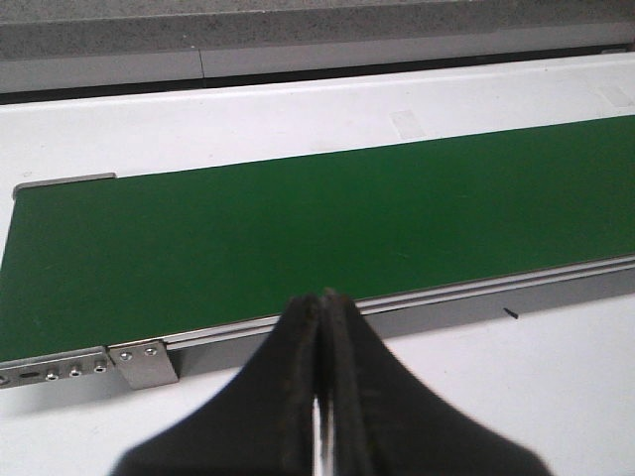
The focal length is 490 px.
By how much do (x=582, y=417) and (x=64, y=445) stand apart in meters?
0.372

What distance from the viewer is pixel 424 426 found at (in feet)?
0.216

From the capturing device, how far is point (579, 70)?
64.8 cm

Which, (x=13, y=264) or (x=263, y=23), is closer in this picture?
(x=13, y=264)

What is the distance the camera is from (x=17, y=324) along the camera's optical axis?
1.047 ft

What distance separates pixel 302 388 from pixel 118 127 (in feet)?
1.731

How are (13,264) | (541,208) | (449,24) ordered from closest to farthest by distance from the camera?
1. (13,264)
2. (541,208)
3. (449,24)

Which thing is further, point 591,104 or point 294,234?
point 591,104

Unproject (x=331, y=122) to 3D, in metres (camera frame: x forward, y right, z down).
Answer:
(0.564, 0.016, -0.109)

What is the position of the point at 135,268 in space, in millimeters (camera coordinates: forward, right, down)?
(350, -131, 37)

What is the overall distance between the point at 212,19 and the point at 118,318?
13.36 inches

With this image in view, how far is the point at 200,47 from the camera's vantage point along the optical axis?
0.547 metres

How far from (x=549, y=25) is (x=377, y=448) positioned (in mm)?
675

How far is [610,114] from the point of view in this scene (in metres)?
0.594

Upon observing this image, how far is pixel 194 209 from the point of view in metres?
0.386

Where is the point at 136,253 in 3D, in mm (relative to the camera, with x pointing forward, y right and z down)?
(358, -133, 27)

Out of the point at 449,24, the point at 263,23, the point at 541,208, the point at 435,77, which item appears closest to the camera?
the point at 541,208

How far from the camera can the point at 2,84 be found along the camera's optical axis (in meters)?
0.546

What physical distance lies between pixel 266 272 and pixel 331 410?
0.867ft

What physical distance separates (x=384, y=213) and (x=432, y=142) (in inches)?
3.91

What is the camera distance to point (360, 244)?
14.59 inches

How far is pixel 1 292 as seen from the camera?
334 mm

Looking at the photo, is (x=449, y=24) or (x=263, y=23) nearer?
(x=263, y=23)
